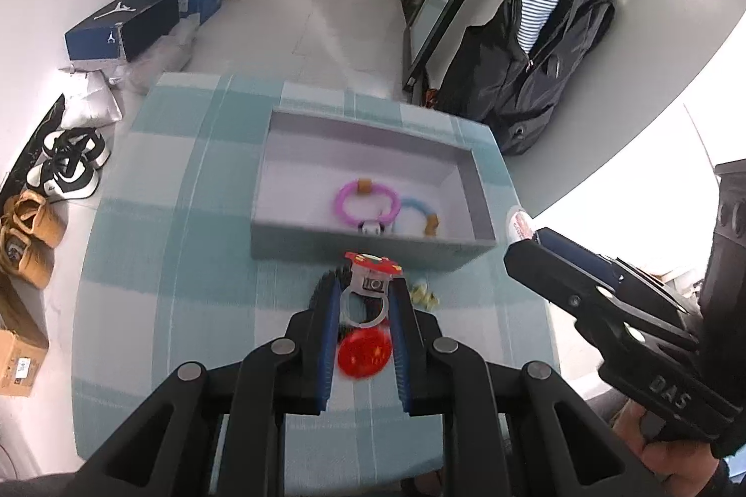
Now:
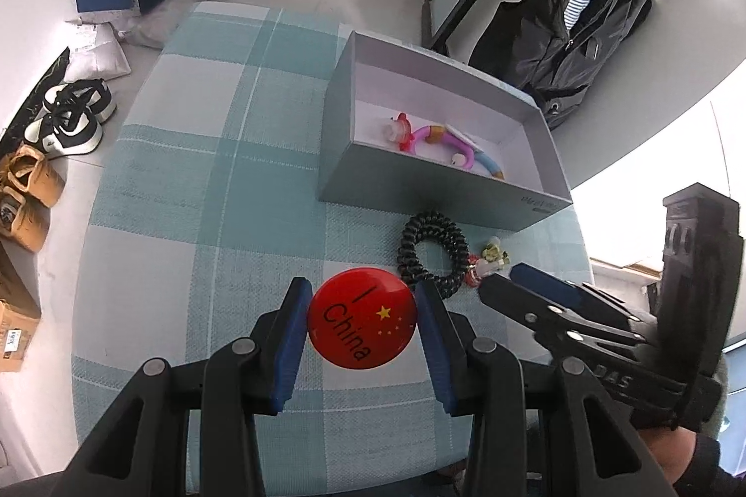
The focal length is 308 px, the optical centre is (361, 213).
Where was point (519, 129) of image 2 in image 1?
[454, 171]
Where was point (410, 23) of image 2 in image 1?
[392, 50]
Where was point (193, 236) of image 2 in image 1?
[155, 288]
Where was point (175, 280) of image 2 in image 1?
[143, 323]
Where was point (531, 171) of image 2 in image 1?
[463, 212]
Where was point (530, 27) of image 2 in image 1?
[488, 53]
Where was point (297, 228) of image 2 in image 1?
[234, 281]
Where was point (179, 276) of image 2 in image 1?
[146, 319]
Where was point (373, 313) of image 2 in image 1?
hidden
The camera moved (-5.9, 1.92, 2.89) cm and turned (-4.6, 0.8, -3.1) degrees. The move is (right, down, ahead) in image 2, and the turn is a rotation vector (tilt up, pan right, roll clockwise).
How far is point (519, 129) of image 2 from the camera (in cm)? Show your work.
Same point in image 1: (454, 171)
Lens distortion: too large to triangulate
Depth by eye ≈ 25.4 cm
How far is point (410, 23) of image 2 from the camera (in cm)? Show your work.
Same point in image 1: (392, 50)
Lens distortion: too large to triangulate
Depth by eye ≈ 119.3 cm
